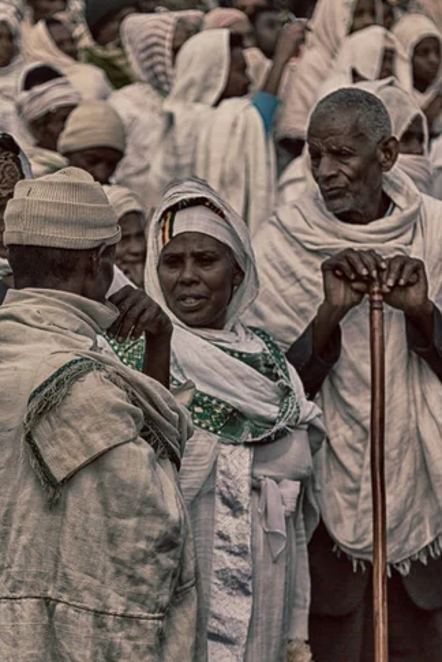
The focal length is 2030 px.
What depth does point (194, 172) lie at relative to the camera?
33.6 feet

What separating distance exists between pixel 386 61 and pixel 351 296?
14.8ft

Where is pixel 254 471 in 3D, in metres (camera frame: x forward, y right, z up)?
(6.34, 0.10, -0.44)

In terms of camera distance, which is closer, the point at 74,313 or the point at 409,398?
the point at 74,313

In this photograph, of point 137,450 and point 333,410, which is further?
point 333,410

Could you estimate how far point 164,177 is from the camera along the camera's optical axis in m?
10.4

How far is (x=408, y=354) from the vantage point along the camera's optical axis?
276 inches

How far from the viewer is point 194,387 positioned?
5.88m

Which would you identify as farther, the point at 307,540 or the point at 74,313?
the point at 307,540

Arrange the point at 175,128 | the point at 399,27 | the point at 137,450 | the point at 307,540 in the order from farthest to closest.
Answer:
the point at 399,27 > the point at 175,128 > the point at 307,540 > the point at 137,450

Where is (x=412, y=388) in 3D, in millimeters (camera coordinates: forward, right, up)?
(7000, 662, -200)

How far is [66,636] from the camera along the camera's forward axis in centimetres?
473

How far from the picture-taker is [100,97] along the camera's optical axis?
11551 millimetres

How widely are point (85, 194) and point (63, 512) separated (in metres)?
0.82

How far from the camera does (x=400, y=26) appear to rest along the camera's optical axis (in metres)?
12.4

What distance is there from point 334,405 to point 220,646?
1.19 metres

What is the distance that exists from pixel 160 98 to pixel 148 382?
21.8 feet

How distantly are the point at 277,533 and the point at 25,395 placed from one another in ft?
5.59

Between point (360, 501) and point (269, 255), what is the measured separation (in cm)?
98

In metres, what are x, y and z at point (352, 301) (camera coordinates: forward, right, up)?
(6.76, 0.44, 0.10)

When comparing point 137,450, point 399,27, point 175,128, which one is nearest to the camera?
point 137,450

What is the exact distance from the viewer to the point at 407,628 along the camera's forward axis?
22.6 ft

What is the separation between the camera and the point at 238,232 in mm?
6621
